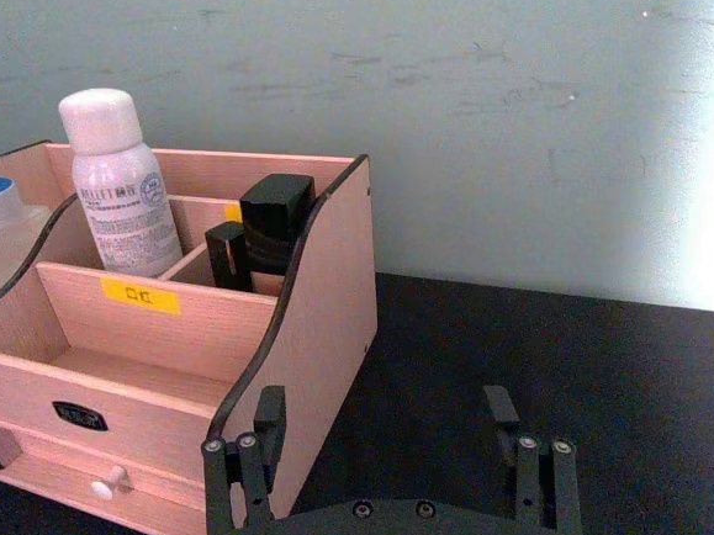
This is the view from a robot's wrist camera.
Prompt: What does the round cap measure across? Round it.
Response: 0.04 m

